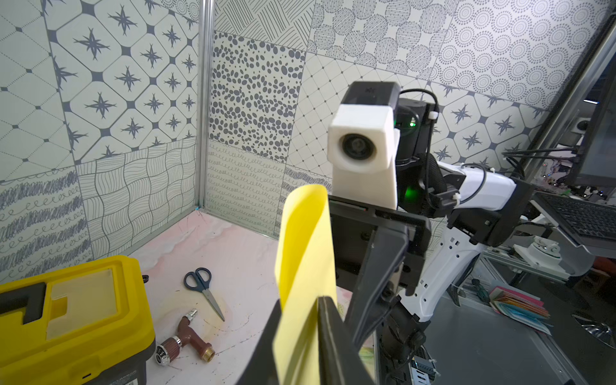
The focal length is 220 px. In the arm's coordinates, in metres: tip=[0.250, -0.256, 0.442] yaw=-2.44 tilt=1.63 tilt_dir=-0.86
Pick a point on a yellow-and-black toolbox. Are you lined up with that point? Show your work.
Yellow-and-black toolbox: pixel (66, 316)
Going straight down, the gripper lands at: (304, 309)
Gap right in the picture ≈ -0.293 m
Gap up in the picture ≈ 0.139 m (as if seen from straight overhead; perspective puts the point's pixel below the landing spot)
Picture right, in the arm's axes = (cos(yaw), sin(yaw)) = (cos(-2.44), sin(-2.44)) = (-0.764, -0.645)
Picture up, in the arm's axes = (-sin(yaw), cos(yaw)) = (0.645, -0.764)
Move = gap right × picture right + gap up × picture up = -0.293 × (-0.764, -0.645) + 0.139 × (0.645, -0.764) = (0.314, 0.083) m
Goal = tip + move = (0.250, -0.256) + (0.314, 0.083) = (0.564, -0.173) m
Distance to move = √(0.314² + 0.083²) = 0.325 m
Lined up (within 0.02 m)? 0.325 ≥ 0.02, so no
